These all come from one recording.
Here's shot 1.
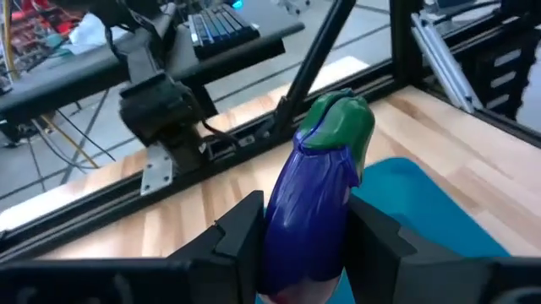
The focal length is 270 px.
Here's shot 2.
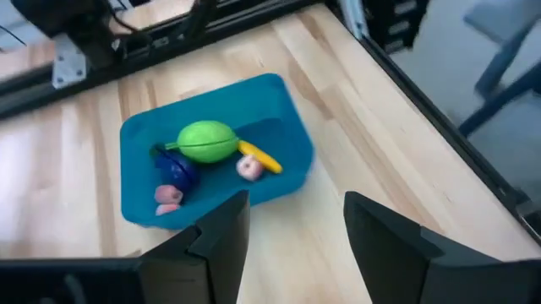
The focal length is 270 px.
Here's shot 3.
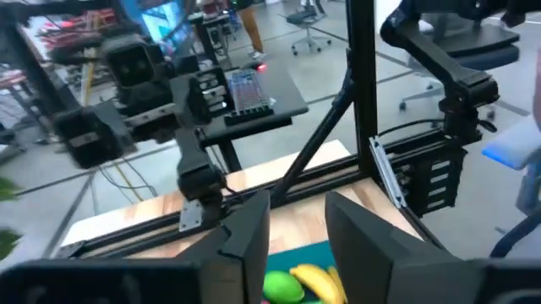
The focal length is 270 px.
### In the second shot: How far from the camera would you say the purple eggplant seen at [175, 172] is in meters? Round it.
The z-distance from the camera to the purple eggplant seen at [175, 172] is 0.31 m.

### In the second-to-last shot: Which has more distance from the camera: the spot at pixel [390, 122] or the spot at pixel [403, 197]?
Seen from the camera, of the spot at pixel [403, 197] and the spot at pixel [390, 122] the further one is the spot at pixel [390, 122].

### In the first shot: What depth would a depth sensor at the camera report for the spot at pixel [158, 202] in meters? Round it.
The spot at pixel [158, 202] is at a depth of 0.41 m.

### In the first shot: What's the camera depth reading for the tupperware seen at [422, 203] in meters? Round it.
The tupperware seen at [422, 203] has a depth from the camera of 0.24 m.

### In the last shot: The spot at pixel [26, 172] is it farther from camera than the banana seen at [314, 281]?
Yep.

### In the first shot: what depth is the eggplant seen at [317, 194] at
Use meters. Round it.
The camera is separated from the eggplant seen at [317, 194] by 0.08 m.

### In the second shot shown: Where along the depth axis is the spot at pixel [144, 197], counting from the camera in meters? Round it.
Along the camera's viewing axis, the spot at pixel [144, 197] is 0.29 m out.

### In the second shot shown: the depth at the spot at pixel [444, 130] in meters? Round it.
Measured from the camera, the spot at pixel [444, 130] is 0.32 m away.

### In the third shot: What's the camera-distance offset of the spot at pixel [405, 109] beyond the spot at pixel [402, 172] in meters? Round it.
The extra depth of the spot at pixel [405, 109] over the spot at pixel [402, 172] is 1.74 m.

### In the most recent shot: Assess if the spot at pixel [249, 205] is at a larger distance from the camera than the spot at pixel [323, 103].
Nope.

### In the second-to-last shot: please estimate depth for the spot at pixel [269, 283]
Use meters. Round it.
The range from the camera to the spot at pixel [269, 283] is 0.27 m.

